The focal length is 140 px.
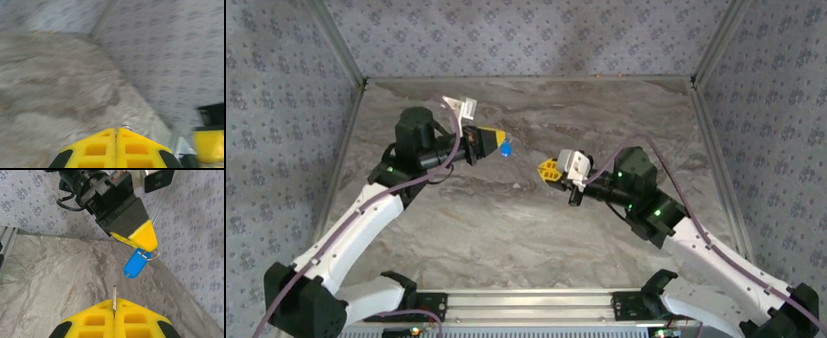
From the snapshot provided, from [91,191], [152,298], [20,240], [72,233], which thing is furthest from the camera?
[72,233]

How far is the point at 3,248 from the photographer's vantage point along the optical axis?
51.1cm

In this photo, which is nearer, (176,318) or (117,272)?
(176,318)

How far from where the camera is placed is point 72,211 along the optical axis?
679mm

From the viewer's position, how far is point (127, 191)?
17.7 cm

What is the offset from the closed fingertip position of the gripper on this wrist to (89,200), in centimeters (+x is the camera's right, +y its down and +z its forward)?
(-2.8, -10.0, 7.0)

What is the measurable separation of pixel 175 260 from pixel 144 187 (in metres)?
0.618

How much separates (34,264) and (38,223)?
0.265 metres

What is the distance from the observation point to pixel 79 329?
2.30 inches

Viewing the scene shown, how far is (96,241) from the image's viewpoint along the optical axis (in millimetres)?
755

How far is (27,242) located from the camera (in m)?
0.577

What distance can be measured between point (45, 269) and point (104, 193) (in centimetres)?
42.1

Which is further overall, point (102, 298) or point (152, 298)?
point (152, 298)

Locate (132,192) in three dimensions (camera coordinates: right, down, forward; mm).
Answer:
(28, -85, 186)

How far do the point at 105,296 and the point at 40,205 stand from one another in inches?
19.54

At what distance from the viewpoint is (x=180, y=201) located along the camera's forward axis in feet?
2.332

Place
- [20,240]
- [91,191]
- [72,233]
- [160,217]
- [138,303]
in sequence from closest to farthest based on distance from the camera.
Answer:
[91,191] < [138,303] < [20,240] < [72,233] < [160,217]

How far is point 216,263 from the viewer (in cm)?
54.9

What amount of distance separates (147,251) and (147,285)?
1.446 feet

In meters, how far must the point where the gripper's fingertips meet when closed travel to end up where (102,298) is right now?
0.387

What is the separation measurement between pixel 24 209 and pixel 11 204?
0.165ft

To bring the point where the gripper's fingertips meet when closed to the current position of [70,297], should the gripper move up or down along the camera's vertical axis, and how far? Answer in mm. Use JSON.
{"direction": "down", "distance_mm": 101}

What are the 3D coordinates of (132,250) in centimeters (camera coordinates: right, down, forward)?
(11.7, -2.4, 79.9)

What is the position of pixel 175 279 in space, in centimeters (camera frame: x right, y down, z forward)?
(32.0, 12.9, 68.7)

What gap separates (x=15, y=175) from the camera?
0.524 m

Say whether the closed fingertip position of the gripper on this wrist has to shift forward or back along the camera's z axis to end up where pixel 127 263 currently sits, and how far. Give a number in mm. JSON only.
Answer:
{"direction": "forward", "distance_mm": 96}
